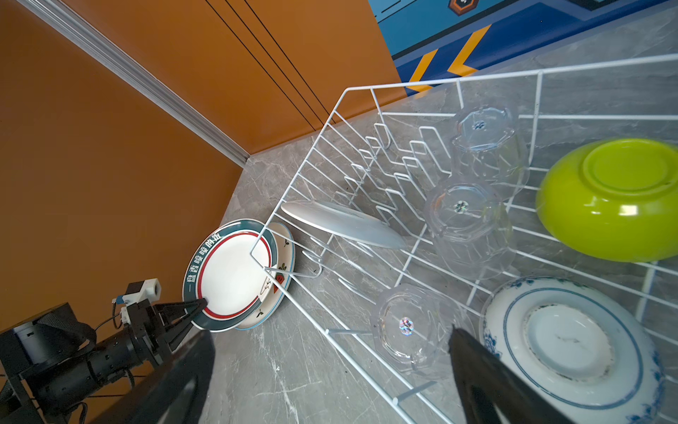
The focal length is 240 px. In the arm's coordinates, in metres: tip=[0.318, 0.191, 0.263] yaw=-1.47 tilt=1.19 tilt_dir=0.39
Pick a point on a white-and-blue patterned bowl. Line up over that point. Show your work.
White-and-blue patterned bowl: at (568, 345)
Going straight down, the gripper lands at: (430, 364)
Error right in the picture ≈ 0.092 m
Error up in the picture ≈ 0.008 m
Picture right, in the arm's axes = (cos(yaw), sin(yaw)) = (cos(-1.47), sin(-1.47)) = (0.101, -0.995)
Picture up, in the arm's axes = (-sin(yaw), cos(yaw)) = (0.995, 0.101)
Move = error right × picture right + error up × picture up = 0.092 × (0.101, -0.995) + 0.008 × (0.995, 0.101) = (0.017, -0.091) m
Goal = tip + move = (0.318, 0.191) + (0.017, -0.091) = (0.335, 0.100) m
Length of the move = √(0.017² + (-0.091)²) = 0.093 m
Lined up to begin with (within 0.02 m)? 0.093 ≥ 0.02, so no
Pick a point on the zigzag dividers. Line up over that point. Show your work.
Zigzag dividers: at (403, 161)
Going straight down, the gripper lands at: (430, 364)
Error right in the picture ≈ 0.001 m
Error up in the picture ≈ 0.293 m
Picture right, in the arm's axes = (cos(yaw), sin(yaw)) = (cos(-1.47), sin(-1.47)) = (0.101, -0.995)
Picture up, in the arm's axes = (-sin(yaw), cos(yaw)) = (0.995, 0.101)
Move = error right × picture right + error up × picture up = 0.001 × (0.101, -0.995) + 0.293 × (0.995, 0.101) = (0.292, 0.029) m
Goal = tip + move = (0.318, 0.191) + (0.292, 0.029) = (0.610, 0.220) m
Length of the move = √(0.292² + 0.029²) = 0.293 m
Lined up to begin with (within 0.02 m)? 0.293 ≥ 0.02, so no
